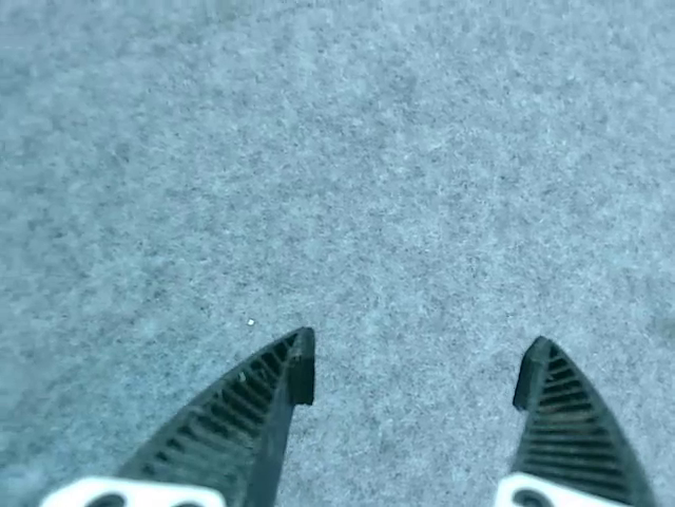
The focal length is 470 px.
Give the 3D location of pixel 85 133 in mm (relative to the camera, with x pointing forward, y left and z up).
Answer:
(170, 94, 43)

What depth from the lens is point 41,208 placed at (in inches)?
6.31

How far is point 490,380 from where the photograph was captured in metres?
0.18

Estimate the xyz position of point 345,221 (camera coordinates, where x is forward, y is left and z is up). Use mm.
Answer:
(183, 2, 13)

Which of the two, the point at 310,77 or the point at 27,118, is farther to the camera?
the point at 310,77

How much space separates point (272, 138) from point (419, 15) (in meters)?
0.10

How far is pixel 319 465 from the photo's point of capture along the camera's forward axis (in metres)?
0.16

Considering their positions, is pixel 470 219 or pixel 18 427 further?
pixel 470 219

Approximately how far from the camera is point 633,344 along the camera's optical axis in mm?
197

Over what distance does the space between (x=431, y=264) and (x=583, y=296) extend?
0.07 meters

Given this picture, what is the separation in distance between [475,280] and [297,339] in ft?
0.31

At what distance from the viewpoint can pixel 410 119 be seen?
203 mm

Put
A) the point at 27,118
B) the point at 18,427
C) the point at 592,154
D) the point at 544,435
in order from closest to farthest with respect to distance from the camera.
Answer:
1. the point at 544,435
2. the point at 18,427
3. the point at 27,118
4. the point at 592,154

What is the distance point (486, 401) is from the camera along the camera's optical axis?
176 mm

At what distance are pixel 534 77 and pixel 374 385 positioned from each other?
0.528 feet

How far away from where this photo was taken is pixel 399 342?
17.5cm

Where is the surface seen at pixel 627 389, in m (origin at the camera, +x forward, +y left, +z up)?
(0.191, -0.111, -0.054)

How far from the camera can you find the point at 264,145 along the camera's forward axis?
7.29 inches

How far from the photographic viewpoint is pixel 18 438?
14.1 cm

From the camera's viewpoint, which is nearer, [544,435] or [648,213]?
[544,435]

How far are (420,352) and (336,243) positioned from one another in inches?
2.00

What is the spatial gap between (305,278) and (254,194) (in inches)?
1.45

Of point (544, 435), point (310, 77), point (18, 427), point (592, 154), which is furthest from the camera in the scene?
point (592, 154)
